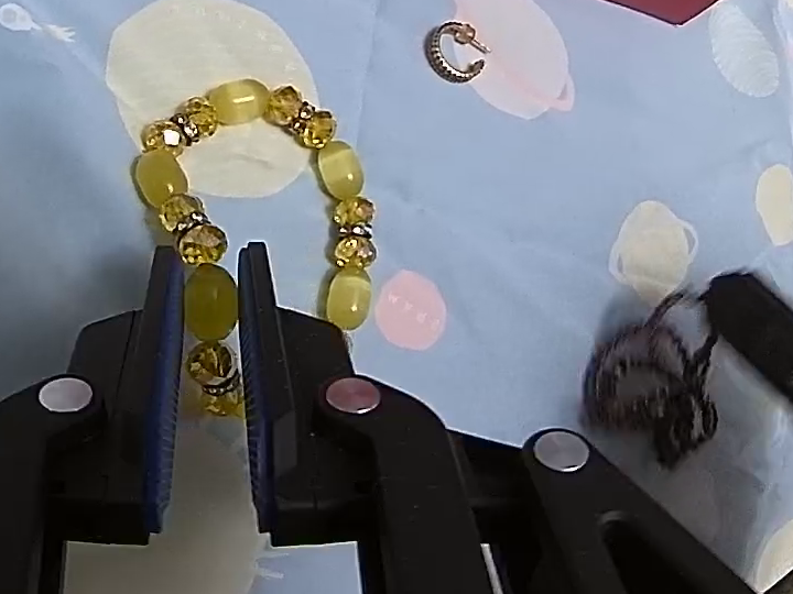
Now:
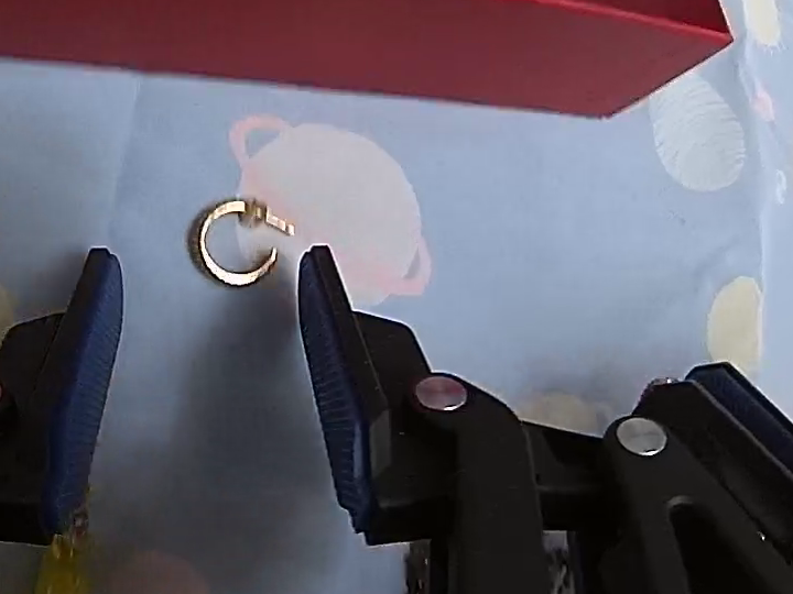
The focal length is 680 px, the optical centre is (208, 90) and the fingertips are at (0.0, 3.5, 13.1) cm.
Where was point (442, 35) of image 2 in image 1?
out of view
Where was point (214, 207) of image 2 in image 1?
[442, 26]
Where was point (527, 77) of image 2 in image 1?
out of view
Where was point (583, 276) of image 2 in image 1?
[669, 129]
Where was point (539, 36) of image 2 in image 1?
out of view
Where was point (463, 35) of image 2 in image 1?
out of view
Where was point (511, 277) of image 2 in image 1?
[624, 116]
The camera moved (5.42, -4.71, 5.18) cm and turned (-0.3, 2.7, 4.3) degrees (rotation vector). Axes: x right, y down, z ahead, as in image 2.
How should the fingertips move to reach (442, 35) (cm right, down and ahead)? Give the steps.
Same point in image 1: out of view, so can't triangulate
Estimated depth ≈ 12.7 cm
Right of the camera ≈ 4.6 cm
Down from the camera ≈ -1.1 cm
Offset = (right, down, depth) − fingertips = (4.6, -1.1, 12.7) − (0.0, 3.5, 13.1) = (4.6, -4.6, -0.4) cm
If I closed now, would that point be between the fingertips? no
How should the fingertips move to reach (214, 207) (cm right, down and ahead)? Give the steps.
Same point in image 1: (442, 26)
Lens distortion: small
Corrected for the turn = (442, 26) rotated by (0.3, -2.7, -4.3) degrees = (401, 7)
Parallax in y = 7 − 207 = -200 px
Pixels from centre = 7 − 90 = -83 px
Depth = (focal length × move down − pixels from centre × move ahead) ÷ parallax = (680 × (-4.71) − (-83) × 5.18) ÷ (-200) = (-3202.8 − (-429.94)) ÷ (-200) = -2772.86 ÷ (-200) = 13.9 cm
Right of the camera = (x − centre x) × depth ÷ focal length = (214 − 208) × 13.9 ÷ 680 = 0.1 cm
Down from the camera = (y − centre y) × depth ÷ focal length = (207 − 90) × 13.9 ÷ 680 = 2.4 cm
Offset = (right, down, depth) − fingertips = (0.1, 2.4, 13.9) − (0.0, 3.5, 13.1) = (0.1, -1.1, 0.8) cm
If I closed now, would that point be between the fingertips? maybe
